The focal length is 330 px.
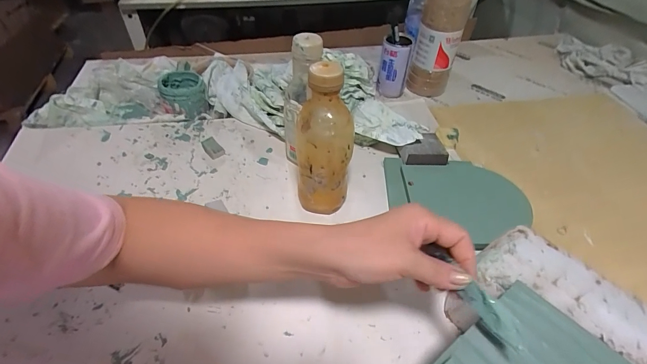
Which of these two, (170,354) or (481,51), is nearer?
(170,354)

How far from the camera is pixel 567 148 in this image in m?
0.612

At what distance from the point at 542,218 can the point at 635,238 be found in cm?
12.0

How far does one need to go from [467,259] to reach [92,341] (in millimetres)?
393

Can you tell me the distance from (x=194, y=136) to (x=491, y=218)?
20.63 inches

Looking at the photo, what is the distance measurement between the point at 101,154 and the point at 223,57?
36.0 cm

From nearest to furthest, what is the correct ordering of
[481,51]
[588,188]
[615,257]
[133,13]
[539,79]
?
[615,257], [588,188], [539,79], [481,51], [133,13]

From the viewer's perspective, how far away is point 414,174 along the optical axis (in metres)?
0.538

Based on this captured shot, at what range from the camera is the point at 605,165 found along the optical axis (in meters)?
0.578

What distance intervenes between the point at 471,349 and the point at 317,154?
0.253 m

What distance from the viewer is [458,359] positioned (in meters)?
0.255

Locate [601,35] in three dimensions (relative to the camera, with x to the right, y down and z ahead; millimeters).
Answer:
(746, -393, 883)

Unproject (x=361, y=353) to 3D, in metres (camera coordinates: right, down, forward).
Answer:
(0.041, 0.187, 0.358)

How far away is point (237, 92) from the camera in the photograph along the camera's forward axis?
0.630m

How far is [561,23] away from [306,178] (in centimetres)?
113.2

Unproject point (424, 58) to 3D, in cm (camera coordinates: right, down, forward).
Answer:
(21.7, -26.5, 70.7)

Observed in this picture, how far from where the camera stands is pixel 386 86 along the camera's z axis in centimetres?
73.3

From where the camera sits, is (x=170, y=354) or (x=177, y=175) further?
(x=177, y=175)

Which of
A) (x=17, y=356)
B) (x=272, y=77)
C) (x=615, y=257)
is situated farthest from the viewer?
(x=272, y=77)

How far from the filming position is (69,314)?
374 mm

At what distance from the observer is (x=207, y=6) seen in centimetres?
115.3

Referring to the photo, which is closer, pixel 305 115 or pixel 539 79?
pixel 305 115

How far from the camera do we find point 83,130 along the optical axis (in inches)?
23.02
